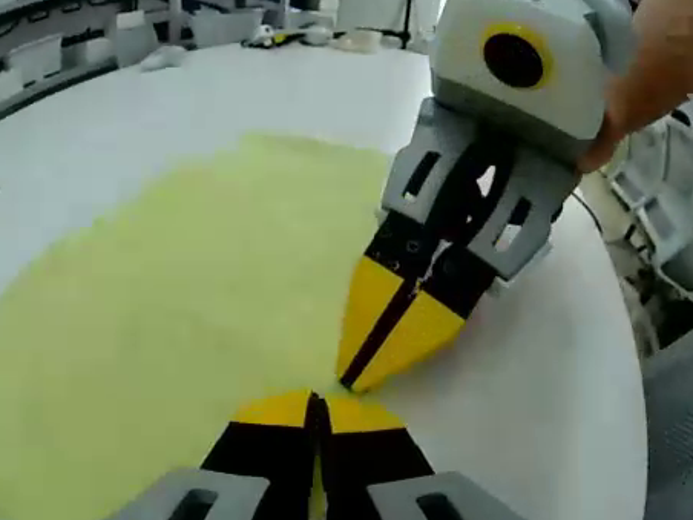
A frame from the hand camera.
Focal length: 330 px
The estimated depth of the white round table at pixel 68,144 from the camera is 281 millimetres.
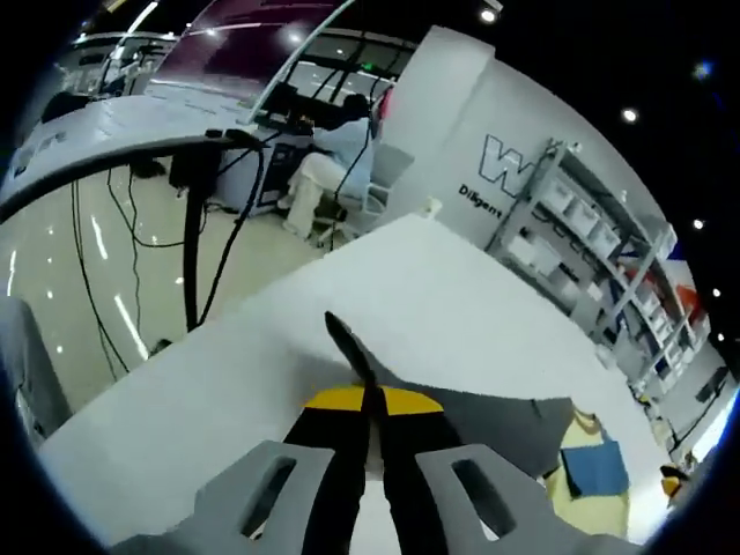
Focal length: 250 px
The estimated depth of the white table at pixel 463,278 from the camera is 562 millimetres.
